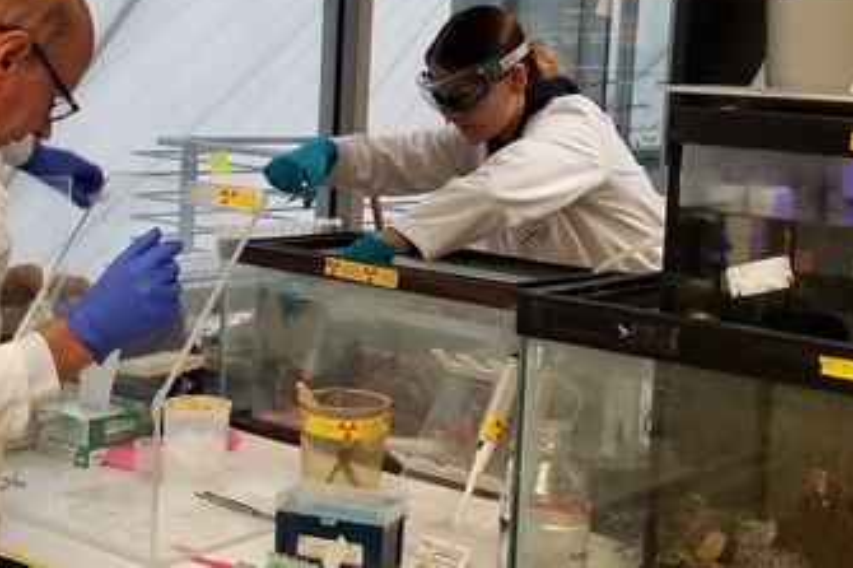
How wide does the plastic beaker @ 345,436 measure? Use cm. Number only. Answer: 11.6
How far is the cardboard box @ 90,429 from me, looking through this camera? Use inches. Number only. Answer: 117.6
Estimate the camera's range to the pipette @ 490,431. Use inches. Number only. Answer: 105.8
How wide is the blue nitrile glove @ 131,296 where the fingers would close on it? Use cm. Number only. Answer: 9.9
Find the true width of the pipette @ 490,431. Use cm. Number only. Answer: 2.9
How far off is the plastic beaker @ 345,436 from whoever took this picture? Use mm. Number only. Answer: 2761
